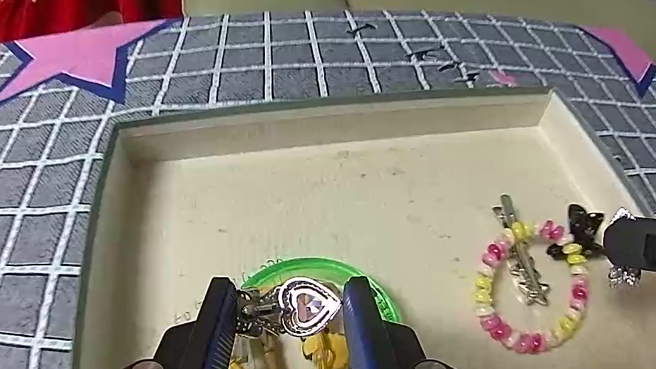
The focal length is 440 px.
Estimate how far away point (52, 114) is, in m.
0.300
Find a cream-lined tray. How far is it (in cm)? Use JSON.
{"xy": [389, 187], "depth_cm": 24.3}
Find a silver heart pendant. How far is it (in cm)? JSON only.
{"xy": [306, 305], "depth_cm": 12.5}
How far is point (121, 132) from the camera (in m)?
0.237
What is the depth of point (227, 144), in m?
0.256
